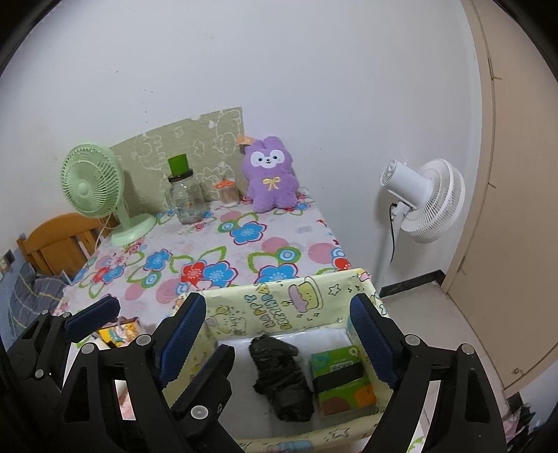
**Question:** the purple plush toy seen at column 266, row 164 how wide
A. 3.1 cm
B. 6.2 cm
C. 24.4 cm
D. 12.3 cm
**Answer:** D. 12.3 cm

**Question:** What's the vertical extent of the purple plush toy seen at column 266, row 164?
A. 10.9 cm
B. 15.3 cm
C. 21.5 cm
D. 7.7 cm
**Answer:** B. 15.3 cm

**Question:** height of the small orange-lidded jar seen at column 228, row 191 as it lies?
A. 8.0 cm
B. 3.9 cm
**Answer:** A. 8.0 cm

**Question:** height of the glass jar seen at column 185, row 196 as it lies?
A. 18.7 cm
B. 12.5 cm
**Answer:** B. 12.5 cm

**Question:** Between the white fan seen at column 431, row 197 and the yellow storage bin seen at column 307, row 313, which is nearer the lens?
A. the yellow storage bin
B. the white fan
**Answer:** A. the yellow storage bin

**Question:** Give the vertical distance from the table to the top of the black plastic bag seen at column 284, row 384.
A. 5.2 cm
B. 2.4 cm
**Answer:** A. 5.2 cm

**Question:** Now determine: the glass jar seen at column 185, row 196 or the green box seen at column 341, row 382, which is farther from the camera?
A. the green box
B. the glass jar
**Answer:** B. the glass jar

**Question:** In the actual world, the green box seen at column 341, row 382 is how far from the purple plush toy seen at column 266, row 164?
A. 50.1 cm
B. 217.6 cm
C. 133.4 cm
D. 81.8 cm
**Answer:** A. 50.1 cm

